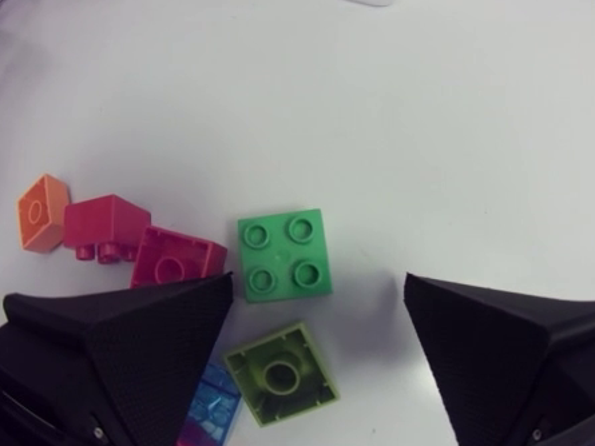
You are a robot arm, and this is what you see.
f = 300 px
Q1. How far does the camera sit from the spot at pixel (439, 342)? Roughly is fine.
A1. 3 in.

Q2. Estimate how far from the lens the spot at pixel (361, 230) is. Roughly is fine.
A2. 5 in.

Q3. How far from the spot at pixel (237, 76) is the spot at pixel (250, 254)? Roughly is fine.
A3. 4 in.

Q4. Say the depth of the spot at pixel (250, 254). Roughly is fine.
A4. 4 in.

